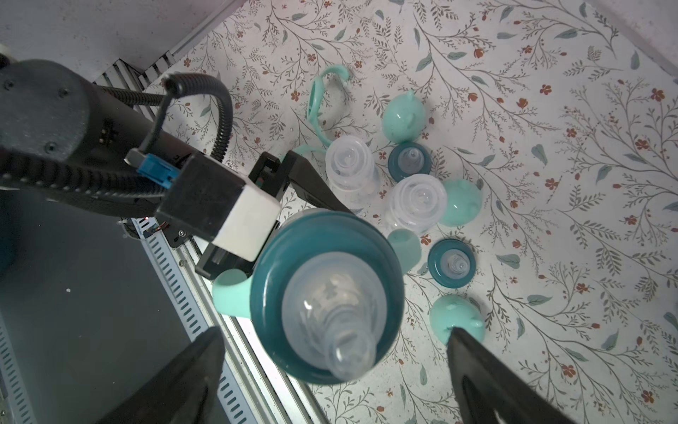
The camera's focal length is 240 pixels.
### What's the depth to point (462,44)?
40.7 cm.

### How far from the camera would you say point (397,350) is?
36.0 cm.

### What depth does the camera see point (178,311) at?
42.1 cm.

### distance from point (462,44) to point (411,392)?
53.0 cm.

